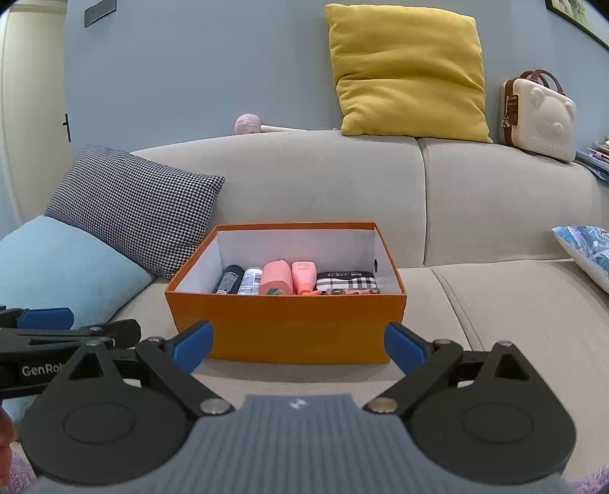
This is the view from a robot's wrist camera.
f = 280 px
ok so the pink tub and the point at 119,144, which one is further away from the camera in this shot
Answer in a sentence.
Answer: Between the pink tub and the point at 119,144, the greater distance from the camera belongs to the point at 119,144.
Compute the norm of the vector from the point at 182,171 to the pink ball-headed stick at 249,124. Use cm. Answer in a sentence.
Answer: The distance from the point at 182,171 to the pink ball-headed stick at 249,124 is 23.0 cm.
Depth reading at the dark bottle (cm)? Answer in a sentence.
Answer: The camera depth at the dark bottle is 49.9 cm.
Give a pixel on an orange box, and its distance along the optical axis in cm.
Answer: 282,331, 33.6 cm
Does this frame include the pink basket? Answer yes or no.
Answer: no
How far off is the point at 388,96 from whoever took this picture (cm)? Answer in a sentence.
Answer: The range from the camera to the point at 388,96 is 54.2 cm.
